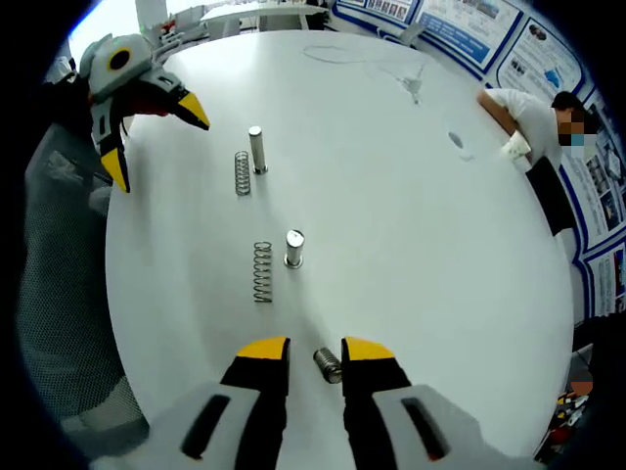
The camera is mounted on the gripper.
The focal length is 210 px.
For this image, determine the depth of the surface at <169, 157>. Roughly 20.5 cm
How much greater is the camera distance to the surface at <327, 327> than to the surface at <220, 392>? Roughly 11.7 cm
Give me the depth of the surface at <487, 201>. Roughly 26.3 cm
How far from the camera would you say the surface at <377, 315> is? Roughly 17.9 cm
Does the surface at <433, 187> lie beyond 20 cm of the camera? Yep
